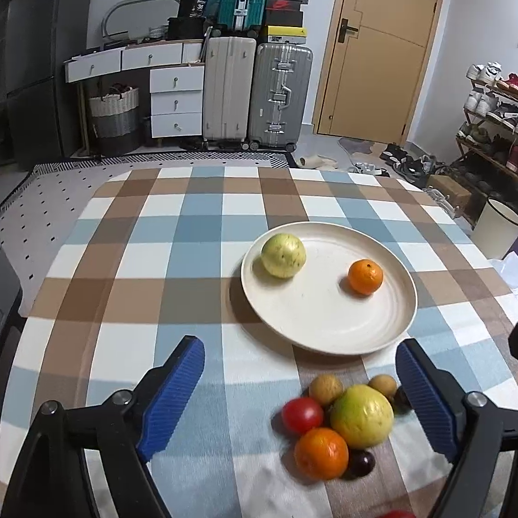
In the real world, how wide is the cream plate @ (313, 308)? -> 196 millimetres
closest to cam between the large yellow-green fruit @ (362, 416) and the cream plate @ (313, 308)? -> the large yellow-green fruit
